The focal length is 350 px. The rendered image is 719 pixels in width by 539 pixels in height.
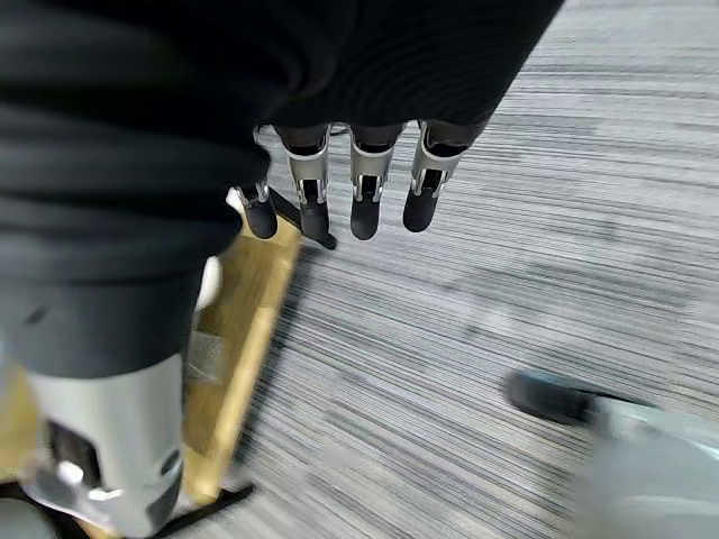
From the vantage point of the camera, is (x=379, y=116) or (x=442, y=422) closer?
(x=379, y=116)

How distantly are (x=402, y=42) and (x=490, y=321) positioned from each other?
0.587 m

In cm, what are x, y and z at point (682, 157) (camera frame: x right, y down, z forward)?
(50.7, -19.2, 52.4)

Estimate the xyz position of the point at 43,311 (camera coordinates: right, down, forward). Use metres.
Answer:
(-0.054, 0.004, 0.064)

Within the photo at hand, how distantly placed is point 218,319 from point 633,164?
0.758 metres

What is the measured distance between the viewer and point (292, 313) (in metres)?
0.768

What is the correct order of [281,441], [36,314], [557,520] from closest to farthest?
[36,314], [557,520], [281,441]

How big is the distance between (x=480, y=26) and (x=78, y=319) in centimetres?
8.8

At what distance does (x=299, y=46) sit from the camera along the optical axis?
5.3 centimetres

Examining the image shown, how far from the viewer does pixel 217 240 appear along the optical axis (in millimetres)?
67

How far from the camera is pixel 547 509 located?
0.512 m

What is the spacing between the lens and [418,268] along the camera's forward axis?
66.1 cm

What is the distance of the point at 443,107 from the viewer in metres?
0.081

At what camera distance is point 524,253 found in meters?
0.589

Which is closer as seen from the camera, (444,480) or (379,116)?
(379,116)

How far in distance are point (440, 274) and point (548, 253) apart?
6.74 inches

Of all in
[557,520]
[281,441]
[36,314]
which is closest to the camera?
[36,314]

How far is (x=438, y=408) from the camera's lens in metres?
0.594

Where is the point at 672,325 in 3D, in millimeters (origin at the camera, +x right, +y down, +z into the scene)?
(460, 54, 493)

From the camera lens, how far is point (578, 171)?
580 millimetres

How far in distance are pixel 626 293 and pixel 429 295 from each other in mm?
285

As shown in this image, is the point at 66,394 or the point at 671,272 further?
the point at 671,272
